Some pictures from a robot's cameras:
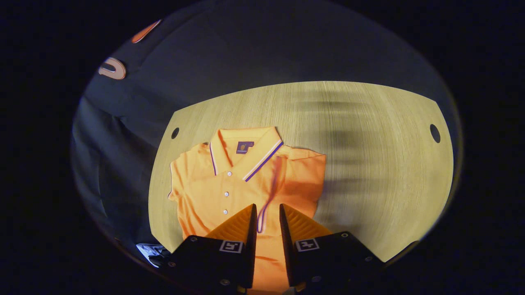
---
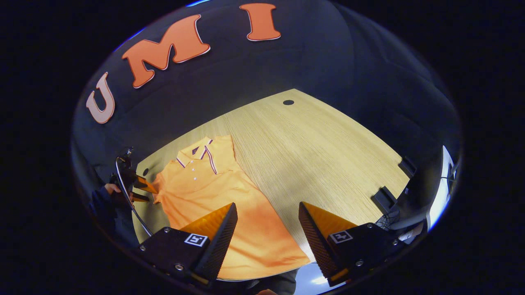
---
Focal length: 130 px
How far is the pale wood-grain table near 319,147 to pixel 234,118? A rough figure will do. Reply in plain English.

Just about 41 cm.

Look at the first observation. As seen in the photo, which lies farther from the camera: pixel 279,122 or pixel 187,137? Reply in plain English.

Pixel 187,137 sits farther back.

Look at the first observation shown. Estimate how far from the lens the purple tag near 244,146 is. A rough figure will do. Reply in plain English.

It's 27 cm away.

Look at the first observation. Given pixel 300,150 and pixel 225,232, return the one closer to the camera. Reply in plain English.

pixel 225,232

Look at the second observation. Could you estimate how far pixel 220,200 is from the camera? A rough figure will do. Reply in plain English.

31 cm or so.

